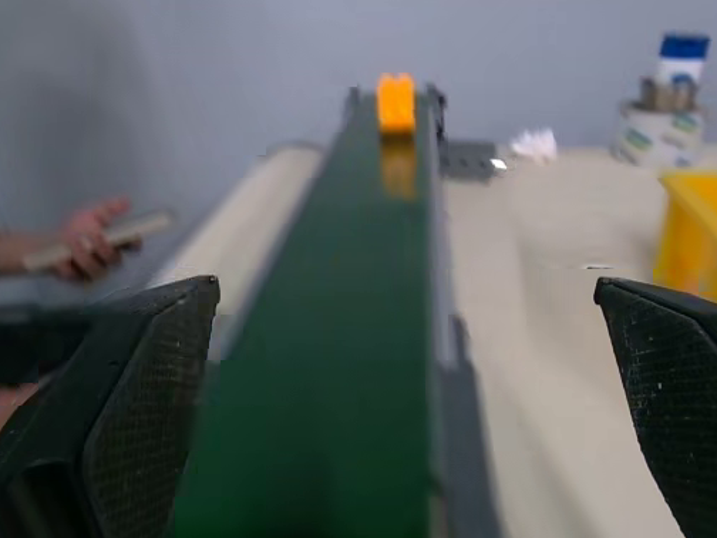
How far is the spot at (174,483) from where the picture was taken, in centimeters? Just the number.
Answer:
8.1
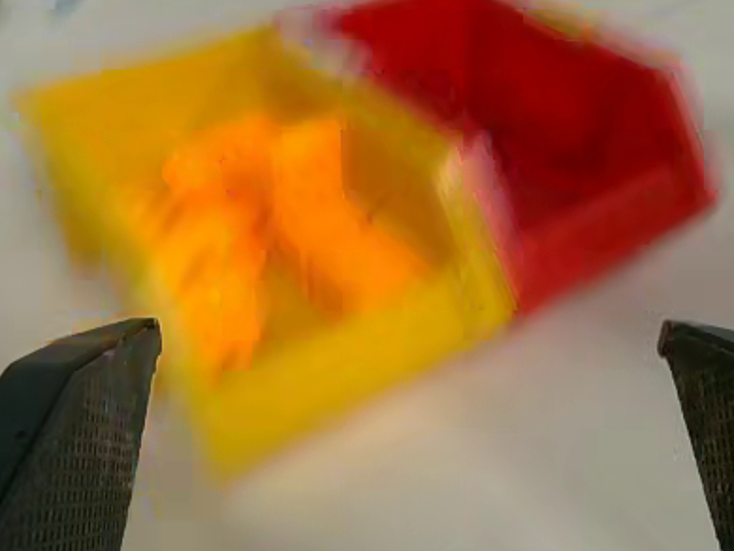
How far is the spot at (718,386) from where the picture was taken, in centimeters? Just the number.
Answer:
9.1
